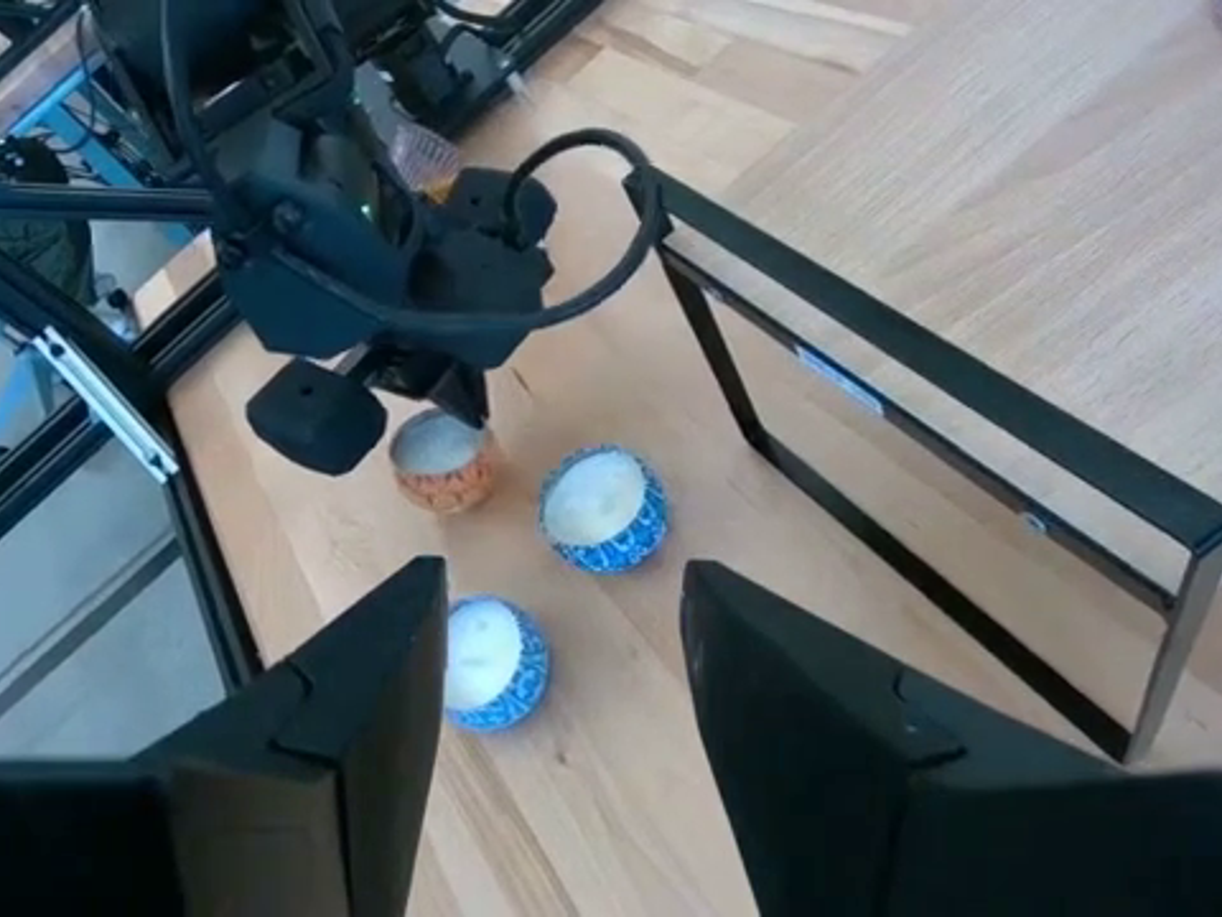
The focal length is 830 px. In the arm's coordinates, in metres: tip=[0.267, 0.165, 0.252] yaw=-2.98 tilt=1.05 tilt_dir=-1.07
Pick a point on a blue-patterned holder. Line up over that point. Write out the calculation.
Blue-patterned holder: at (627, 548)
Going straight down, the gripper lands at: (891, 867)
Error right in the image ≈ -0.081 m
Error up in the image ≈ 0.139 m
Image right, in the arm's axes = (cos(yaw), sin(yaw)) = (cos(-2.98), sin(-2.98)) = (-0.987, -0.161)
Image up, in the arm's axes = (-sin(yaw), cos(yaw)) = (0.161, -0.987)
Move = error right * image right + error up * image up = -0.081 * (-0.987, -0.161) + 0.139 * (0.161, -0.987) = (0.102, -0.124) m
Goal = tip + move = (0.267, 0.165) + (0.102, -0.124) = (0.369, 0.041) m
Length of the move = sqrt(0.102^2 + (-0.124)^2) = 0.161 m
Lined up already (within 0.02 m)? 0.161 >= 0.02, so no
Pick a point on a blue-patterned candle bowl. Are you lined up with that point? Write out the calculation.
Blue-patterned candle bowl: at (604, 505)
Going straight down, the gripper lands at: (891, 867)
Error right in the image ≈ -0.089 m
Error up in the image ≈ 0.163 m
Image right, in the arm's axes = (cos(yaw), sin(yaw)) = (cos(-2.98), sin(-2.98)) = (-0.987, -0.161)
Image up, in the arm's axes = (-sin(yaw), cos(yaw)) = (0.161, -0.987)
Move = error right * image right + error up * image up = -0.089 * (-0.987, -0.161) + 0.163 * (0.161, -0.987) = (0.114, -0.147) m
Goal = tip + move = (0.267, 0.165) + (0.114, -0.147) = (0.381, 0.018) m
Length of the move = sqrt(0.114^2 + (-0.147)^2) = 0.186 m
Lined up (within 0.02 m)? 0.186 >= 0.02, so no
